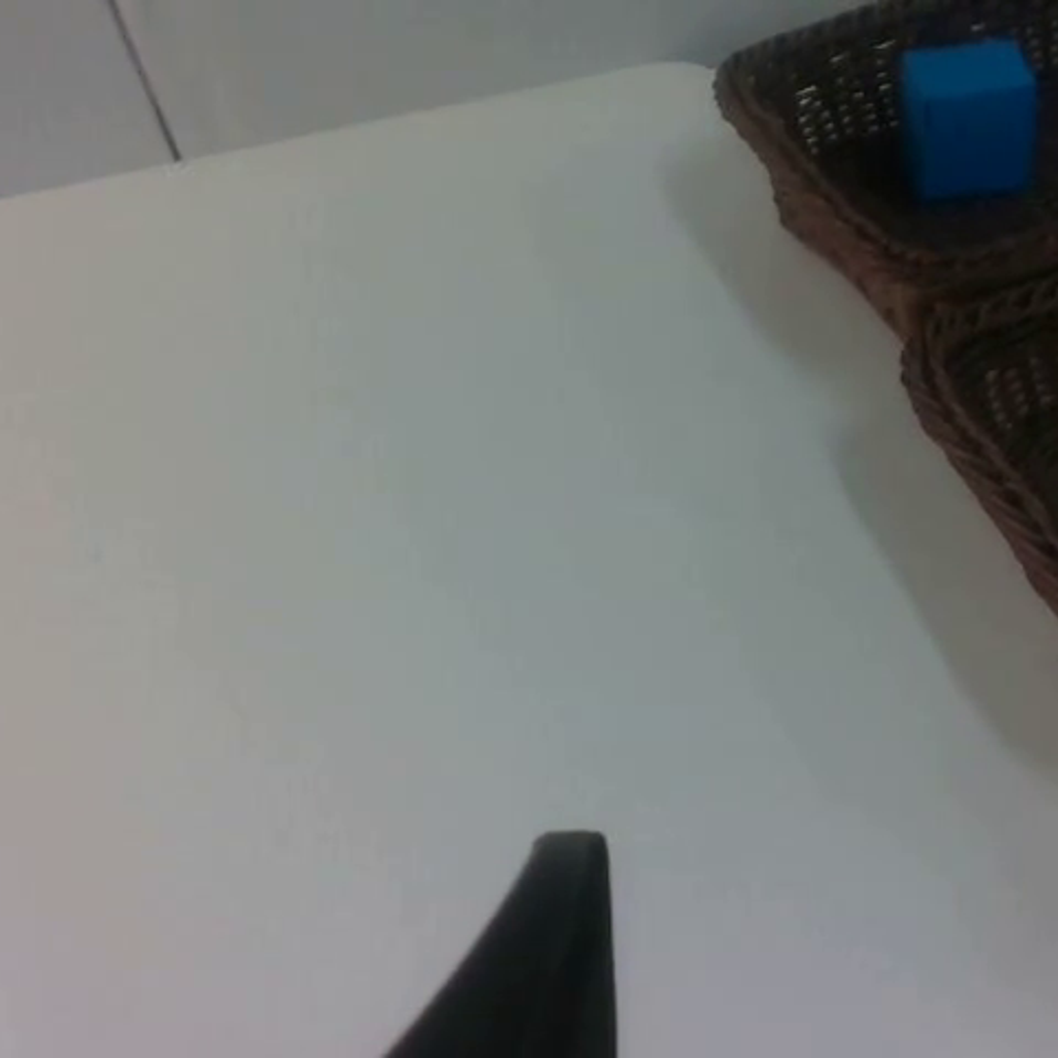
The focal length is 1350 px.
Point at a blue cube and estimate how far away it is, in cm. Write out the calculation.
Location: (966, 115)
Edge pixels: (964, 44), (978, 194)
Apparent size = √((978 - 964)² + (194 - 44)²) = 151 px
Real size ≈ 6.5 cm
Distance from the camera = focal length × real size / apparent size = 1350 × 6.5 / 151 = 58.1 cm
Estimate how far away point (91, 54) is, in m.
0.673
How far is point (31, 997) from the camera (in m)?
0.424
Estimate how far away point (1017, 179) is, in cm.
61.0
